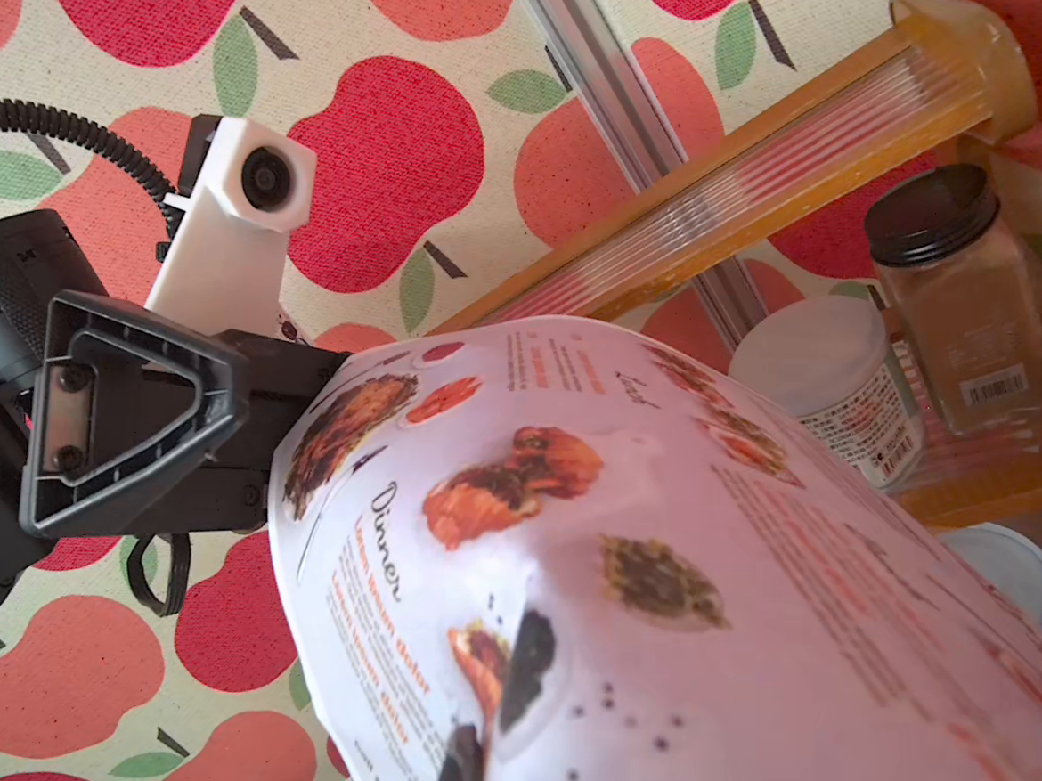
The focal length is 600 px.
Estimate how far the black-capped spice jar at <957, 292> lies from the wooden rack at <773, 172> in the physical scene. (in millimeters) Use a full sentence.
The direct distance between the wooden rack at <773, 172> and the black-capped spice jar at <957, 292> works out to 88 mm.
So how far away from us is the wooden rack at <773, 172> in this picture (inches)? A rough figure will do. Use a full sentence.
The wooden rack at <773, 172> is at a depth of 11 in.
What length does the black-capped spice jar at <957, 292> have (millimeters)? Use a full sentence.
The maximum extent of the black-capped spice jar at <957, 292> is roughly 106 mm.
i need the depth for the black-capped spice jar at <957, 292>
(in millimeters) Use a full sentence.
From the lens, the black-capped spice jar at <957, 292> is about 240 mm away.
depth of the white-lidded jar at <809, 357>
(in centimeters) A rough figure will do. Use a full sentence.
From the viewpoint of this photo, the white-lidded jar at <809, 357> is 28 cm away.
